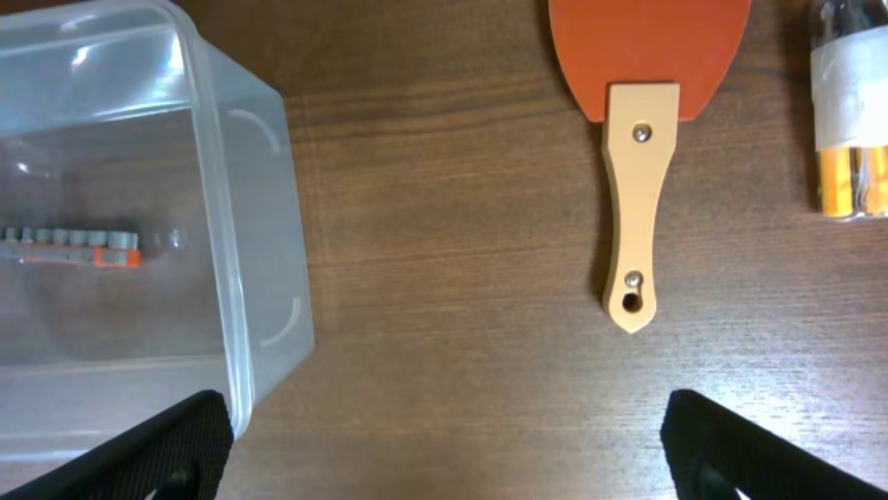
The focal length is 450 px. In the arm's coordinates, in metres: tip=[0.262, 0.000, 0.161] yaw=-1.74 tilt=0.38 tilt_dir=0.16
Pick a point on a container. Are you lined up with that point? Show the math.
Container: at (146, 153)
Spot straight below the gripper: (478, 288)
Offset right in the image ≈ -0.215 m
Offset up in the image ≈ 0.081 m
Image right, in the arm's axes = (cos(yaw), sin(yaw)) = (cos(-1.74), sin(-1.74)) = (-0.168, -0.986)
Image up, in the arm's axes = (-sin(yaw), cos(yaw)) = (0.986, -0.168)
Move = offset right × image right + offset up × image up = -0.215 × (-0.168, -0.986) + 0.081 × (0.986, -0.168) = (0.116, 0.198) m
New position = tip + move = (0.262, 0.000) + (0.116, 0.198) = (0.378, 0.198) m
Distance to move = √(0.116² + 0.198²) = 0.229 m
Lined up (within 0.02 m)? 0.229 ≥ 0.02, so no
